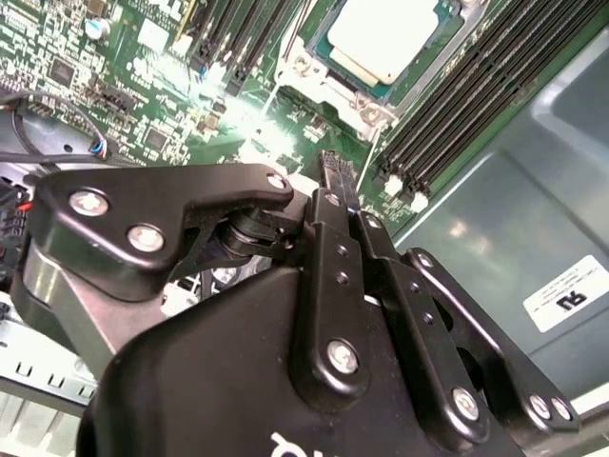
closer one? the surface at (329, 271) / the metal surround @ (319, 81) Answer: The surface at (329, 271).
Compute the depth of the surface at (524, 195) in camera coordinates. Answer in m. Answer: Approximately 0.179 meters.
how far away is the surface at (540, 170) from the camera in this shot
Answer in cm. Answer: Approximately 17.7 centimeters.
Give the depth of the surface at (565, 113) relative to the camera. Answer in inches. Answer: Approximately 7.2 inches.
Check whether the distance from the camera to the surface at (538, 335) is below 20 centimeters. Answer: Yes.
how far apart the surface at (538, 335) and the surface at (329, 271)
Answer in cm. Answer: Approximately 10.0 centimeters.
